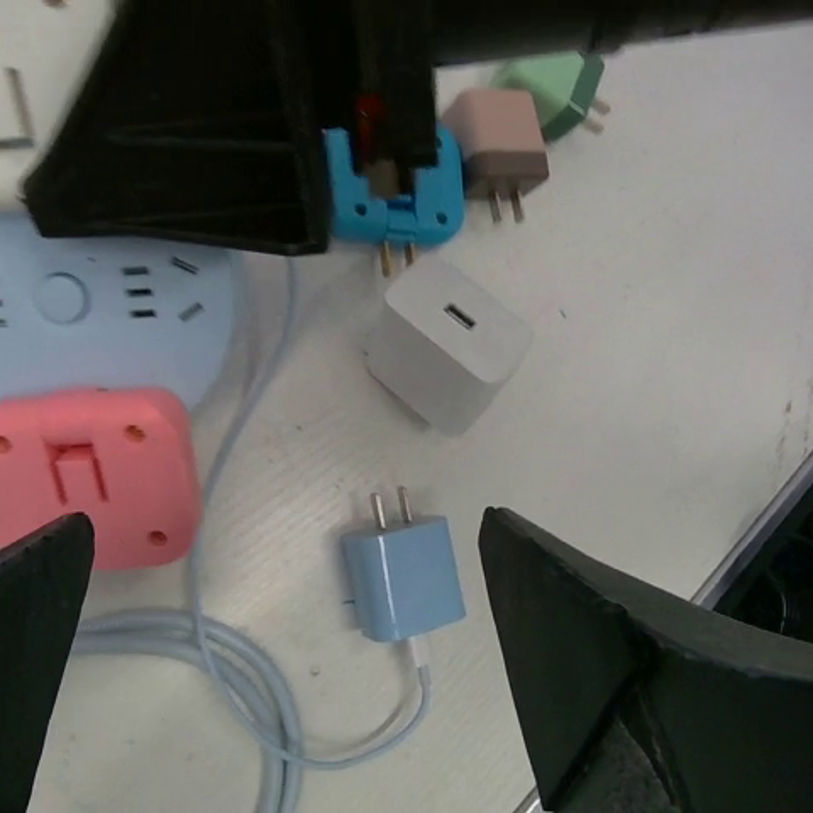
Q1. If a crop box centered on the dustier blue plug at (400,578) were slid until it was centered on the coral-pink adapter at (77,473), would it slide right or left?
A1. left

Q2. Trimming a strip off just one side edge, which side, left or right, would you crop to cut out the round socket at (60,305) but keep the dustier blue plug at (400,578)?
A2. left

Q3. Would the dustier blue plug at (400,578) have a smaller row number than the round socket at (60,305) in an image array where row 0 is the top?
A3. no

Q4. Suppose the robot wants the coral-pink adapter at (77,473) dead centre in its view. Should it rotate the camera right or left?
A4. left

